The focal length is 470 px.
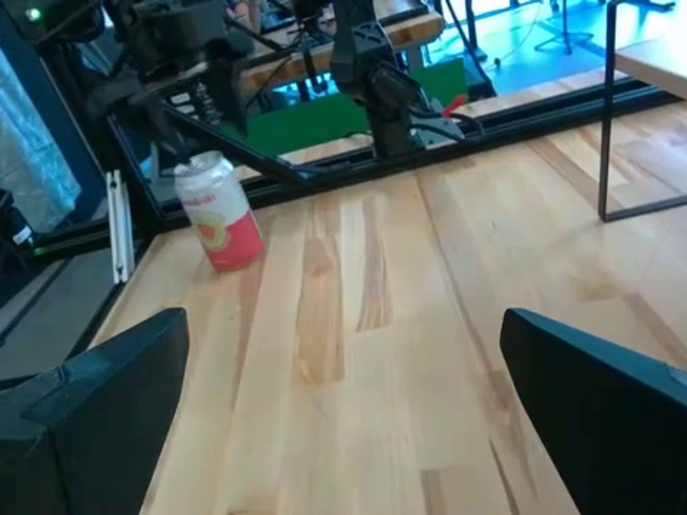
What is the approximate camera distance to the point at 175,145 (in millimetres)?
456

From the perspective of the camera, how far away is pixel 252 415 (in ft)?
1.117

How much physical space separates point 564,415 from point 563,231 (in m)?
0.376

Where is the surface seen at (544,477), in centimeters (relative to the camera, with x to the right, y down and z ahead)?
(10.8, 11.8, 25.8)

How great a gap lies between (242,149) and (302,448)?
40.0 centimetres

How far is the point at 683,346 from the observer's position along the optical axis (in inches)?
11.91

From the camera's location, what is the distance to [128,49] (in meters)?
0.424

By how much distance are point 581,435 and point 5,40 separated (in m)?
3.557

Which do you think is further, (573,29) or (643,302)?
(573,29)

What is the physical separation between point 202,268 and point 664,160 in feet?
1.636

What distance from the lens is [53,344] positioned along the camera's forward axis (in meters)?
0.490

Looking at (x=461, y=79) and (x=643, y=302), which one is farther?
(x=461, y=79)

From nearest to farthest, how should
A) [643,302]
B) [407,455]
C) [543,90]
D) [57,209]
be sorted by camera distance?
[407,455]
[643,302]
[543,90]
[57,209]

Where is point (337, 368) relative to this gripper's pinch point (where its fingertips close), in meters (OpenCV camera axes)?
(-0.009, 0.066, 0.249)

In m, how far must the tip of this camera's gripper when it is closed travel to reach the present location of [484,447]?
0.209

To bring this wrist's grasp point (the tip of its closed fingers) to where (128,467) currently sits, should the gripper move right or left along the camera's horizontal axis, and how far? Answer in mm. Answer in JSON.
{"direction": "left", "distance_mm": 39}

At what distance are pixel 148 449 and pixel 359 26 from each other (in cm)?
54.5

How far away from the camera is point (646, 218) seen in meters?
0.414

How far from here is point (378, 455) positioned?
29.0 cm

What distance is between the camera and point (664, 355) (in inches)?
11.85

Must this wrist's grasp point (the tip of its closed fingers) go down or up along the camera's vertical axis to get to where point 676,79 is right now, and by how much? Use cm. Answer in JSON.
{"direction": "up", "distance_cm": 12.2}

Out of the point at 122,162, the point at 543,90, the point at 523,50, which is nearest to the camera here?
the point at 122,162

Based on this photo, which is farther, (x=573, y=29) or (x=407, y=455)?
(x=573, y=29)

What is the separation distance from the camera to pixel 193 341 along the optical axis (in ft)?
1.415

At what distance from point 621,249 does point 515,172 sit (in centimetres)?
17.2

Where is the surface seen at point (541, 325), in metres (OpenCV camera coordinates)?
(0.040, 0.014, 0.097)

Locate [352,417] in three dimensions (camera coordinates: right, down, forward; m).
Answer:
(0.006, 0.108, 0.319)
